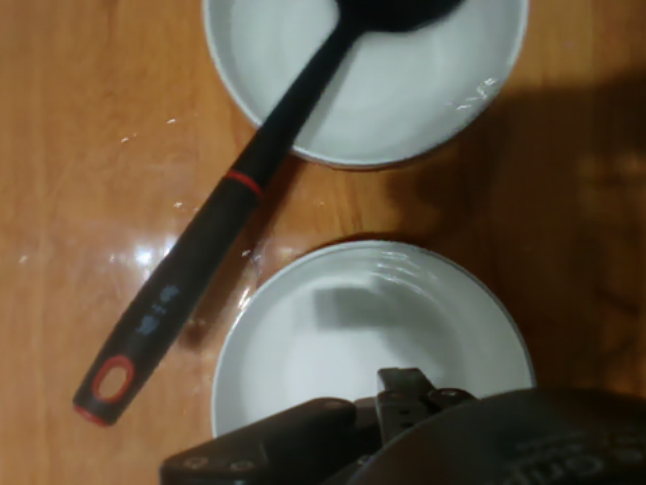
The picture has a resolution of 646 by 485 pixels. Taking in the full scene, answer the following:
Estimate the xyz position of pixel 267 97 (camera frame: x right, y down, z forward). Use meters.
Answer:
(-0.035, -0.090, 0.380)

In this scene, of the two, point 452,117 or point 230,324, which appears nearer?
point 452,117

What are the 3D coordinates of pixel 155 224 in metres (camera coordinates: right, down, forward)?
(-0.114, -0.012, 0.409)

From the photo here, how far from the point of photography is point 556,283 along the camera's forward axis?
1.423 feet

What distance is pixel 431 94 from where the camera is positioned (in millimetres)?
400

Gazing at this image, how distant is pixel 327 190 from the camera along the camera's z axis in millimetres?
419

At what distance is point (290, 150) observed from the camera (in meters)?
0.325

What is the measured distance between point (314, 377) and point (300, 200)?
120 millimetres

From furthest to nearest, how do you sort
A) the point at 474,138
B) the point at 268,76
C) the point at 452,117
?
the point at 474,138, the point at 268,76, the point at 452,117

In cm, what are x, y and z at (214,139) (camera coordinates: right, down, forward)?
(-7.4, -7.0, 41.2)

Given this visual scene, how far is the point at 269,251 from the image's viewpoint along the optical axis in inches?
16.37

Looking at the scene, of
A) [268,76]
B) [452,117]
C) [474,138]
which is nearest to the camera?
[452,117]

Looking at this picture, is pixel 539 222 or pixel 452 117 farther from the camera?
pixel 539 222

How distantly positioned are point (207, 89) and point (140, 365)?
218mm

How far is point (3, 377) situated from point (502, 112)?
38.4 cm

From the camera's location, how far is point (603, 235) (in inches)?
17.19

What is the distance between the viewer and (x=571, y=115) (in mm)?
434

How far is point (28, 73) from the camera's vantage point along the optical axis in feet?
1.318

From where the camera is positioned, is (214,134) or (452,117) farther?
(214,134)

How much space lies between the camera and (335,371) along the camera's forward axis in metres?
0.408

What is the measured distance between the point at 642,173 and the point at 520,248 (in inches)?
4.00

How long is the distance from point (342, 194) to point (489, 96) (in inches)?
4.74

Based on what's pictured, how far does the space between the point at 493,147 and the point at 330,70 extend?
0.465ft
